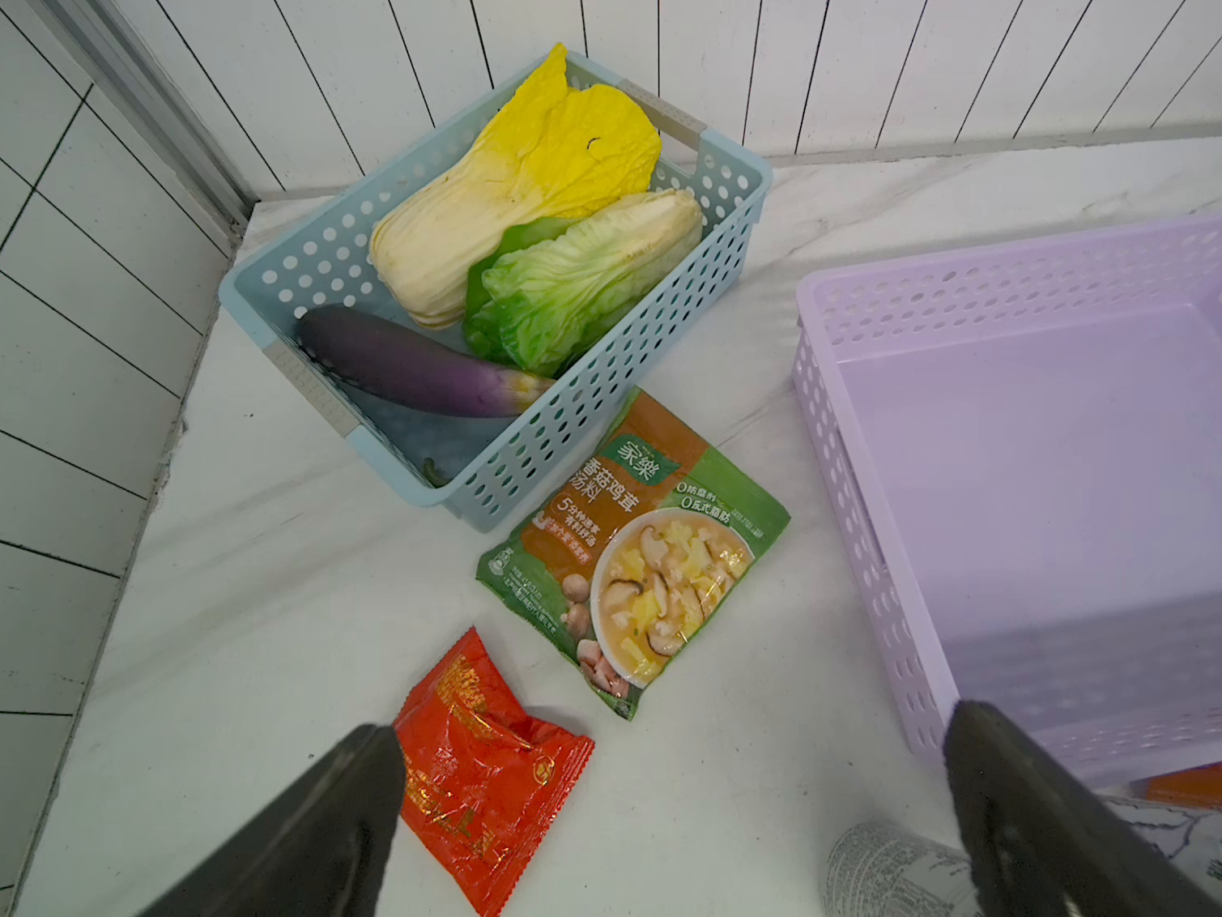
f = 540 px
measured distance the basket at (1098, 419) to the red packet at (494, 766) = 421 mm.
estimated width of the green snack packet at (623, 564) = 143 mm.
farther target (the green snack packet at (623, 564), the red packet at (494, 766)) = The green snack packet.
